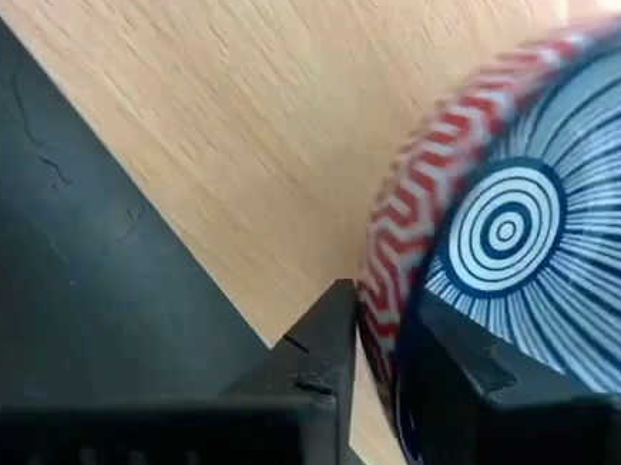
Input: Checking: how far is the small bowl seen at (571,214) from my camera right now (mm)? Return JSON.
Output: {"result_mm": 113}
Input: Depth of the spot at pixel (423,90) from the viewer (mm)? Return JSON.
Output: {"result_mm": 134}
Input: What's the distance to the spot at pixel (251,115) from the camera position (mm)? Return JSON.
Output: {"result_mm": 127}
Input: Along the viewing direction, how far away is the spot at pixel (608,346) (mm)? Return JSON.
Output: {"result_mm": 115}
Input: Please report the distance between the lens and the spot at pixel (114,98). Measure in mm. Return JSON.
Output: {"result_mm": 119}
